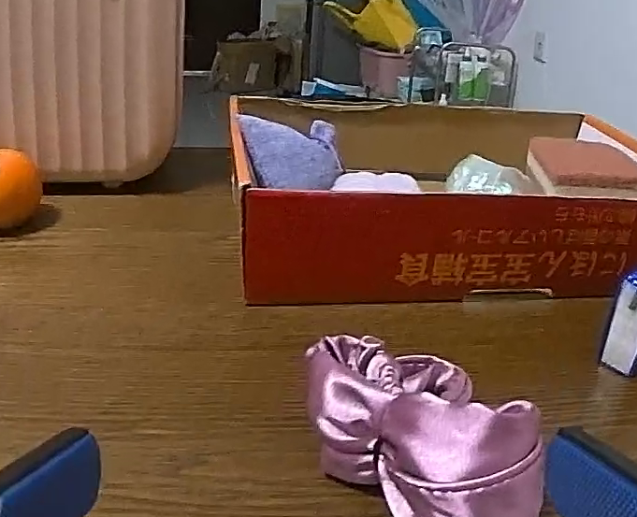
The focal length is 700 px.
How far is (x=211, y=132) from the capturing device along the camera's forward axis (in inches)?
134.43

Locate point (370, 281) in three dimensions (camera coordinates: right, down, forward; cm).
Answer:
(3.0, 1.3, 39.7)

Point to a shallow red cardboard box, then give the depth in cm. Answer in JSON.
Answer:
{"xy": [423, 260], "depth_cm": 39.5}

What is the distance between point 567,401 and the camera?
0.326 m

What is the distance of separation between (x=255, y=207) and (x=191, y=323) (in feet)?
0.238

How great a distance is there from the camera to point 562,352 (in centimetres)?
36.7

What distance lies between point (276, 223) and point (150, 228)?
14.7 centimetres

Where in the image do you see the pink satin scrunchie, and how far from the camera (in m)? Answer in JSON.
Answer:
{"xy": [427, 461], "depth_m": 0.225}

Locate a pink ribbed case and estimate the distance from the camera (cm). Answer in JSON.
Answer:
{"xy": [2, 50], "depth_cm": 47.2}

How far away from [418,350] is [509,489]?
14.8cm

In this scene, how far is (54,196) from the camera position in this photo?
0.529 metres

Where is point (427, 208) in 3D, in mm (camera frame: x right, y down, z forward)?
(59, -28, 378)

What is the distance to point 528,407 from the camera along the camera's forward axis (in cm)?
23.0

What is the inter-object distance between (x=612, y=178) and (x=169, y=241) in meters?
0.295

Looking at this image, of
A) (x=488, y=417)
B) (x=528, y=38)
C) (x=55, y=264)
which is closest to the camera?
(x=488, y=417)

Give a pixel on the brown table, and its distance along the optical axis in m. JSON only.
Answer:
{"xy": [142, 349], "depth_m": 0.348}

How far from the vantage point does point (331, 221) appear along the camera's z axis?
0.374 meters

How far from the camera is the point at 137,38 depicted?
0.486 metres

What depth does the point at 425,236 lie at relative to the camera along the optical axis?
0.387 m

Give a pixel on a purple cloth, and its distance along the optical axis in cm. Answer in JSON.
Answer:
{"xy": [287, 152], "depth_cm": 46.9}

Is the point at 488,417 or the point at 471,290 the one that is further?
the point at 471,290

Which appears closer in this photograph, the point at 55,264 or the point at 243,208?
the point at 243,208

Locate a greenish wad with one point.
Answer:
[485, 176]
